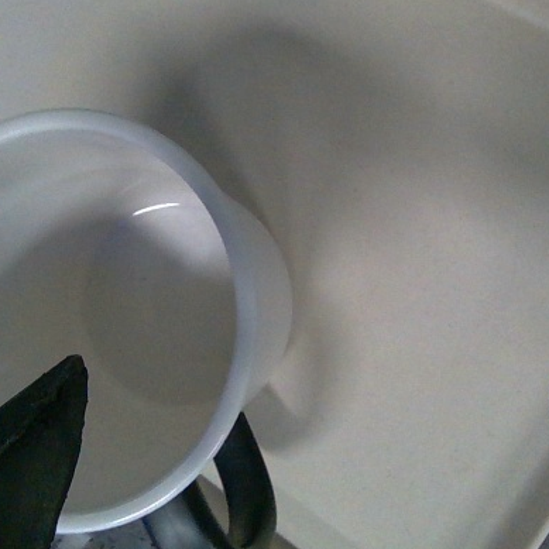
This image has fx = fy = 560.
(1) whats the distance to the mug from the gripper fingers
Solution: About 4.1 inches
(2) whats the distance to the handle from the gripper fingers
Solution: About 2.1 inches
